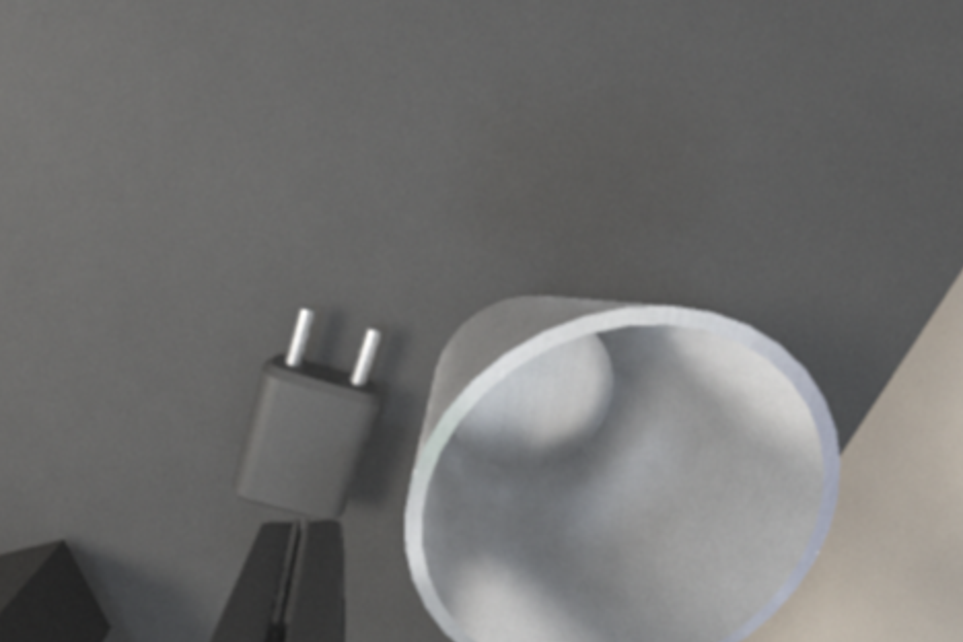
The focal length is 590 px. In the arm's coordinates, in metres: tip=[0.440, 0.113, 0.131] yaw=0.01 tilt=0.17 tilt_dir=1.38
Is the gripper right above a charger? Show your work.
Charger: pixel (307, 429)
Going straight down, the gripper lands at: (323, 438)
Error right in the image ≈ -0.005 m
Error up in the image ≈ 0.003 m
Image right, in the arm's axes = (cos(yaw), sin(yaw)) = (cos(0.01), sin(0.01)) = (1.000, 0.010)
Image up, in the arm's axes = (-sin(yaw), cos(yaw)) = (-0.010, 1.000)
Move = error right * image right + error up * image up = -0.005 * (1.000, 0.010) + 0.003 * (-0.010, 1.000) = (-0.005, 0.003) m
Goal = tip + move = (0.440, 0.113) + (-0.005, 0.003) = (0.435, 0.116) m
Distance to move = sqrt((-0.005)^2 + 0.003^2) = 0.006 m
Lined up (within 0.02 m)? 0.006 < 0.02, so yes
